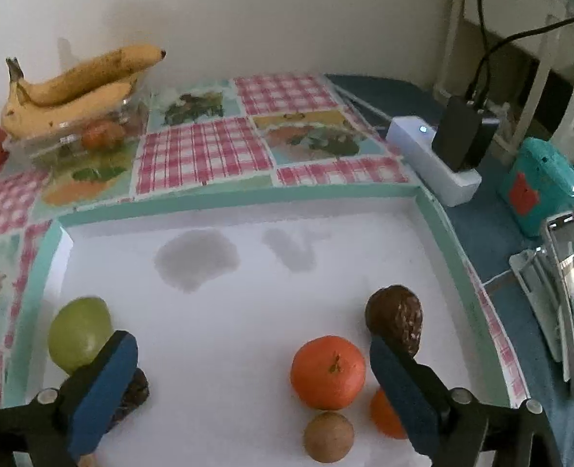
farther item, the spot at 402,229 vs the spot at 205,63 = spot at 205,63
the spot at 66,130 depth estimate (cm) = 24
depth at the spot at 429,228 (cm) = 22
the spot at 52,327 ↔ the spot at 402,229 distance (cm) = 26
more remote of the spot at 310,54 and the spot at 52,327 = spot at 310,54
